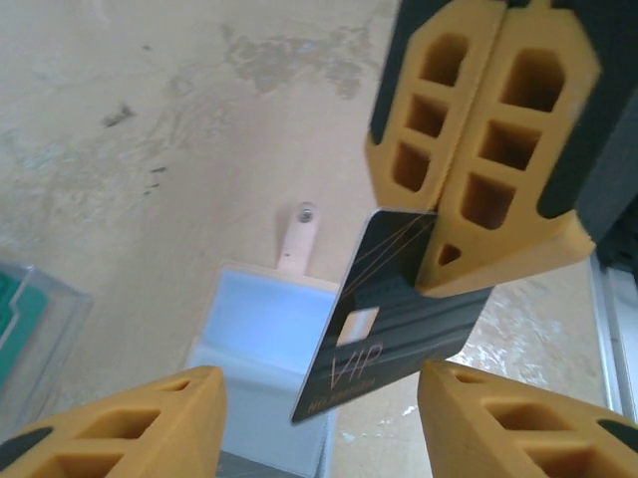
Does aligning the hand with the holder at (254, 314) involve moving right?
no
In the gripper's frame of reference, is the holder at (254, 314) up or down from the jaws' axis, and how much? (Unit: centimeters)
down: 9.8 cm
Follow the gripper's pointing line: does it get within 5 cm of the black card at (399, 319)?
yes
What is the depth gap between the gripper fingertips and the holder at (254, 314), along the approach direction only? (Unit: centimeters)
15.3 cm
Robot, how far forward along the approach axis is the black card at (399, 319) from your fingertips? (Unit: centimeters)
1.1 cm
